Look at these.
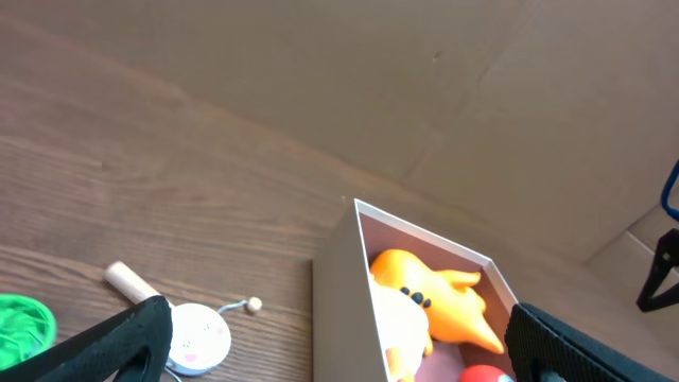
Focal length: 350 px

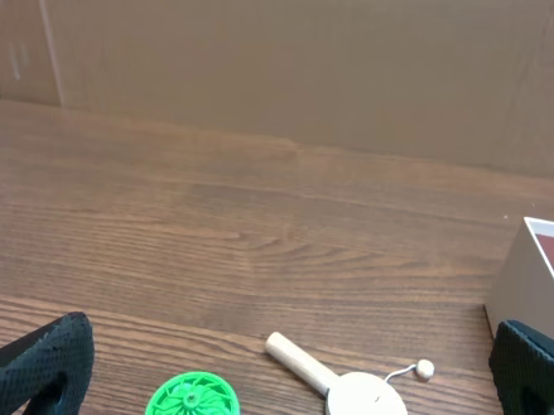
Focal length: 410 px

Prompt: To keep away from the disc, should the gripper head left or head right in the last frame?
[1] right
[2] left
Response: 2

